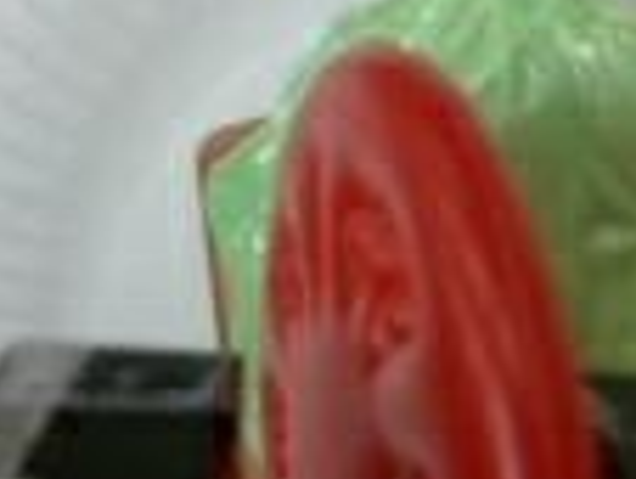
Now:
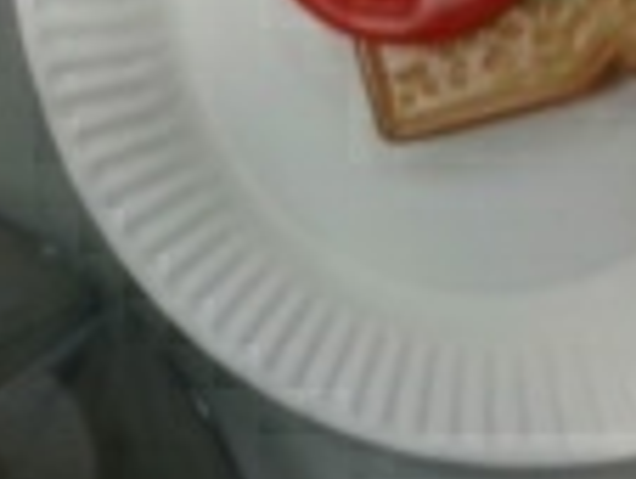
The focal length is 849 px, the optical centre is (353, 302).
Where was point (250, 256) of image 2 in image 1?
out of view
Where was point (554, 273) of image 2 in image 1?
out of view
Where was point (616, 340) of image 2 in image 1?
out of view
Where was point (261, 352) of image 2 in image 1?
out of view
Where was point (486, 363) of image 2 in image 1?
out of view
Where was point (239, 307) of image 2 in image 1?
out of view
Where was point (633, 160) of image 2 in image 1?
out of view
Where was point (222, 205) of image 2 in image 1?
out of view
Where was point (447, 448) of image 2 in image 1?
out of view
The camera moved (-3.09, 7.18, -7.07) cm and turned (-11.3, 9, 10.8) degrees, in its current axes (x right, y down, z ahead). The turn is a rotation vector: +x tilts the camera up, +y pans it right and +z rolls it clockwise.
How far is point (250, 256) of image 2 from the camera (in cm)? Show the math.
Match in image 1: out of view, so can't triangulate
Depth ≈ 23.3 cm
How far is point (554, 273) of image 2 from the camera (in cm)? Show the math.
Match in image 1: out of view, so can't triangulate
Depth ≈ 20.9 cm
